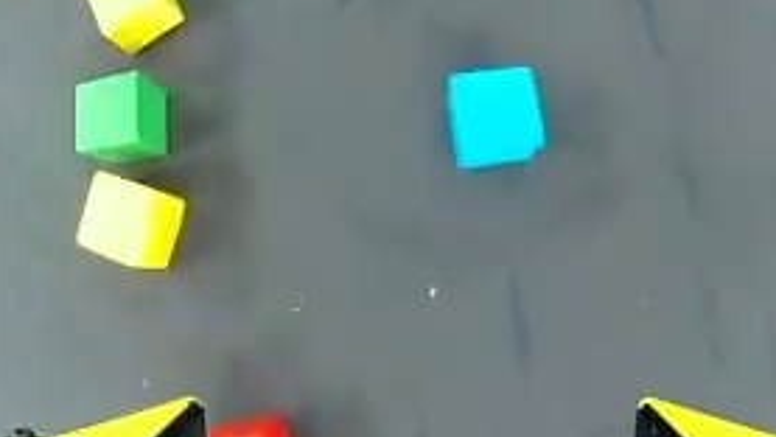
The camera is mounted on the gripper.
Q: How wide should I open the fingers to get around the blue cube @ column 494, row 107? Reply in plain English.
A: That'd be about 3.1 centimeters.
